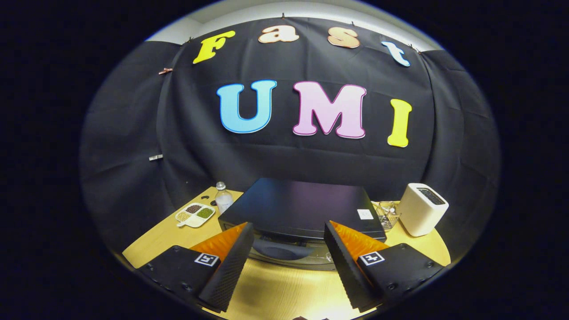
Input: Depth-wise, which is further back, the spot at pixel (222, 214) or the black toaster oven @ (302, 205)? Answer in a sentence.
Output: That would be the black toaster oven @ (302, 205).
Input: Calculate the distance from the black toaster oven @ (302, 205) to the spot at pixel (222, 214). Give it in millimeters. Tell me briefly.
Output: roughly 172 mm
Input: How far does the camera sit from the dark handle @ (285, 251), in millimeters? Tell me briefly.
Output: Maybe 207 mm.
